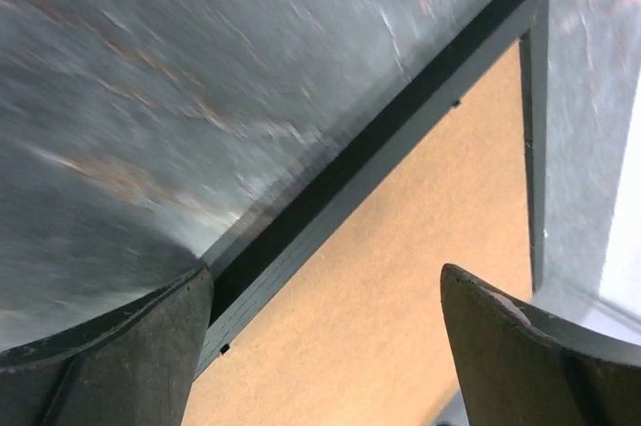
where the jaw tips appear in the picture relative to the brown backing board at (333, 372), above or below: above
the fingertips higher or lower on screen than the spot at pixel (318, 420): higher
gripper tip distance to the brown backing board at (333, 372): 13 cm
